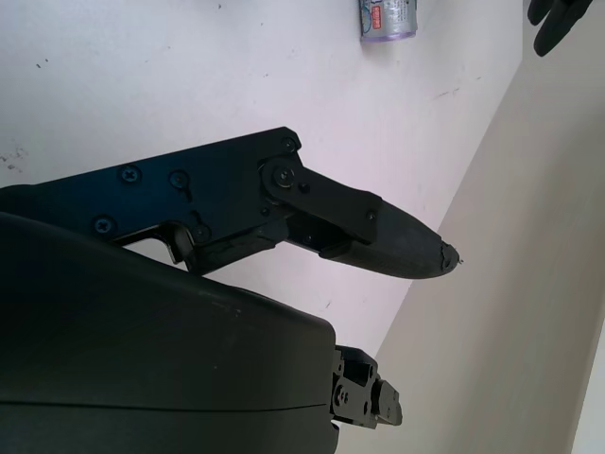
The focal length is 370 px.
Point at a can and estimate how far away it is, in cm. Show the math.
Position in the image: (388, 19)
Edge pixels: (361, 21), (416, 21)
Size in pixels = 416 - 361 = 55 px
Actual size ≈ 4.9 cm
Depth = focal length × actual size / size in pixels = 370 × 4.9 / 55 = 33.0 cm
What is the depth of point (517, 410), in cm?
54.2
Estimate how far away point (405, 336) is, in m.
0.592
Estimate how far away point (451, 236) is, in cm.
63.4
